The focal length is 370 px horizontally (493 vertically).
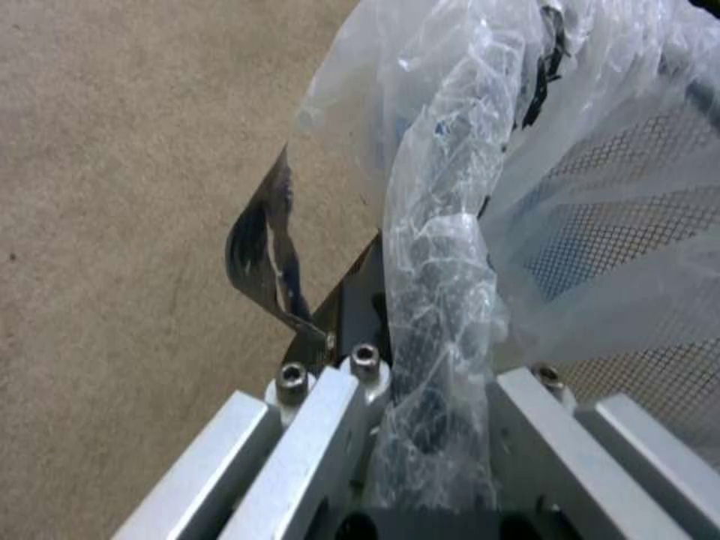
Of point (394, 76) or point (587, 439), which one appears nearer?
point (587, 439)

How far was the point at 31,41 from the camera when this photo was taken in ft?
1.369

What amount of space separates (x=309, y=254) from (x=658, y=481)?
0.384 meters

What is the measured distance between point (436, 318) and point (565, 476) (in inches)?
1.56

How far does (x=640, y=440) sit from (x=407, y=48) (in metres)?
0.099

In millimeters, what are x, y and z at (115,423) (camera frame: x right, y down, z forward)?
(-208, 97, 310)

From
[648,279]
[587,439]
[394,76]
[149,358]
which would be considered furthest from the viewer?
[149,358]

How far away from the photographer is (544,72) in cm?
11.6

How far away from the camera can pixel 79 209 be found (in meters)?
0.366

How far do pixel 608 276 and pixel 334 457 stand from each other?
180 mm

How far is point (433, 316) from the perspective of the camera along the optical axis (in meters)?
0.099

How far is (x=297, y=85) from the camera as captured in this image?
0.522m

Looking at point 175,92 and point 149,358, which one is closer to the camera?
point 149,358

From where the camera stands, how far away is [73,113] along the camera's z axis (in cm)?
40.1

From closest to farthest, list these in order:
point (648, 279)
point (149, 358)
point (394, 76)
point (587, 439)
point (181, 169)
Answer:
point (587, 439) → point (394, 76) → point (648, 279) → point (149, 358) → point (181, 169)

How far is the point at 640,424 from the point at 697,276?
14.3cm

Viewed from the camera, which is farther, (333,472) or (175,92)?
(175,92)

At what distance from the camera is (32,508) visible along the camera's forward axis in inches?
10.81

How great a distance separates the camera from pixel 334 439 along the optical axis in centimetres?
7.8

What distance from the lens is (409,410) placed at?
0.096 meters

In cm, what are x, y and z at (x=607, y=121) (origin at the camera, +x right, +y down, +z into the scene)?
(10.2, -4.6, 15.1)

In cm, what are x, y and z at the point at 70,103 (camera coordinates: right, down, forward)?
(-32.1, -13.9, 40.5)

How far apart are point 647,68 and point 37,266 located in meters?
0.453
